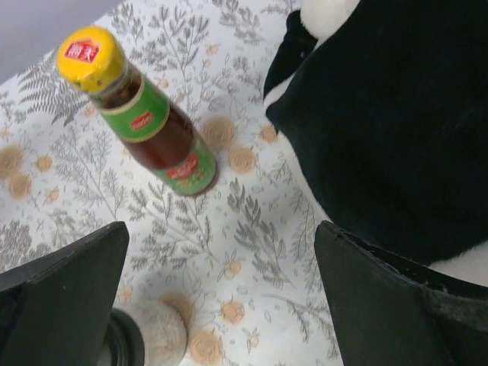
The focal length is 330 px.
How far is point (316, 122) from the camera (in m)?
0.193
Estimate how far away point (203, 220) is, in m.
0.322
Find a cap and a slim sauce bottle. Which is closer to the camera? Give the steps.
Cap: at (91, 59), depth ≈ 15.8 cm
Slim sauce bottle: at (154, 129), depth ≈ 20.9 cm
Depths: 15.8 < 20.9
Answer: cap
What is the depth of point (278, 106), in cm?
24.4
